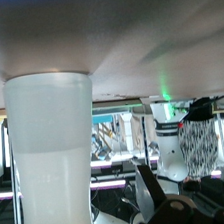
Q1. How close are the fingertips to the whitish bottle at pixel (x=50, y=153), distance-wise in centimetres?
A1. 1.4

